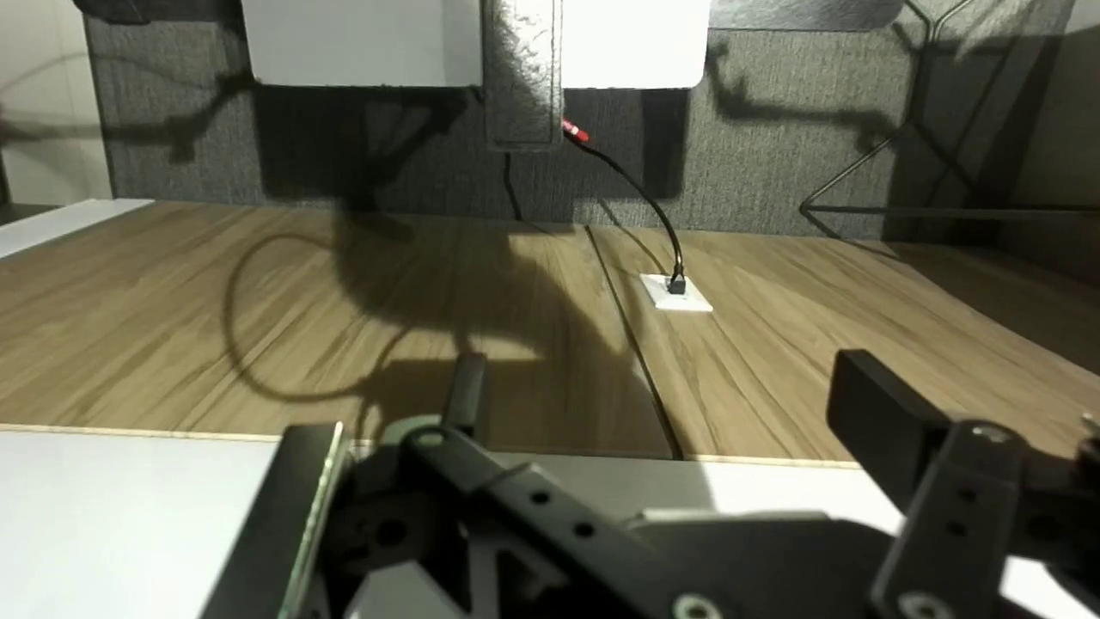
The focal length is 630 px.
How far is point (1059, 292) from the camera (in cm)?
114.1
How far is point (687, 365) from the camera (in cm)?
75.0
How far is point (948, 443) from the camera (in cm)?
11.5
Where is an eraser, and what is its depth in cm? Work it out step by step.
Pixel: (522, 81)
Endpoints: (485, 76), (560, 75)
Size in pixels = sqrt((560 - 485)^2 + (76 - 75)^2) = 75 px
True size ≈ 4.7 cm
Depth = focal length * true size / size in pixels = 630 * 4.7 / 75 = 39.5 cm
